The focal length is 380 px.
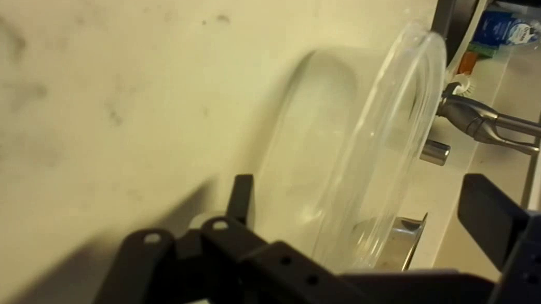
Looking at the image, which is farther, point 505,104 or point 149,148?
point 505,104

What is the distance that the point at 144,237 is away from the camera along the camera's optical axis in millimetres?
108

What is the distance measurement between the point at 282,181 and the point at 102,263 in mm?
117

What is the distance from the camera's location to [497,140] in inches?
28.48

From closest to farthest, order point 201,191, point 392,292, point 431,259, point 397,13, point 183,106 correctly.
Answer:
point 392,292 < point 183,106 < point 201,191 < point 397,13 < point 431,259

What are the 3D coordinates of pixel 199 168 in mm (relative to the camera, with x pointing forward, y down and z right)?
(151, 7, -28)

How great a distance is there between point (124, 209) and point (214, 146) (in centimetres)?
4.4

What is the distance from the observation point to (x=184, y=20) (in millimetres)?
120

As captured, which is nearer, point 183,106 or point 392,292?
point 392,292

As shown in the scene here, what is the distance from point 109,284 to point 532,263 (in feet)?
0.330

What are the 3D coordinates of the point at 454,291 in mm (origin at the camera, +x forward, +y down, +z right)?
(88, 33, 43)

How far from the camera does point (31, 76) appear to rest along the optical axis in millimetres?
88

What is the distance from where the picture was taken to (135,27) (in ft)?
0.348

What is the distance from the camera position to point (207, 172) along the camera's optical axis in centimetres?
15.6

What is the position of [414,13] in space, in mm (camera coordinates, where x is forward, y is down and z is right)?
(361, -133, 139)

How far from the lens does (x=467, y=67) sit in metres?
0.983

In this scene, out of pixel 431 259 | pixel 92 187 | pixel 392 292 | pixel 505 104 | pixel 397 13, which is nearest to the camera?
pixel 392 292

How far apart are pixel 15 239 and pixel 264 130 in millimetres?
111

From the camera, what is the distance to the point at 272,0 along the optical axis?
15.6 cm

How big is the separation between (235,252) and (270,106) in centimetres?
9.5

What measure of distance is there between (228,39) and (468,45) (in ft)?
3.482

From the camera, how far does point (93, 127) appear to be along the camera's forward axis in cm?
10.5

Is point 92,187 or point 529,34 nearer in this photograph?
point 92,187
